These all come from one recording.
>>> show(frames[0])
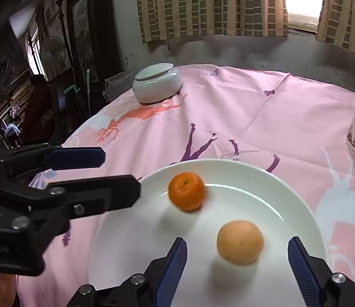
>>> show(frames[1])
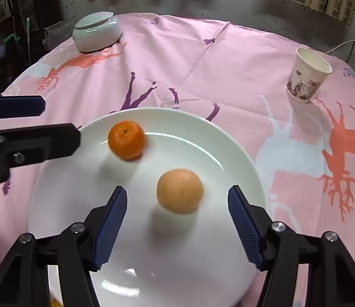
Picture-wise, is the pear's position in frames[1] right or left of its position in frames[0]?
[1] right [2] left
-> [2]
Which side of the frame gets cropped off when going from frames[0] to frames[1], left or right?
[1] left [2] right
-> [1]
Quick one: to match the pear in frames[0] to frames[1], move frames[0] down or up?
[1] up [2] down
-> [1]
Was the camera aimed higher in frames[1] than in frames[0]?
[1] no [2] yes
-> [1]
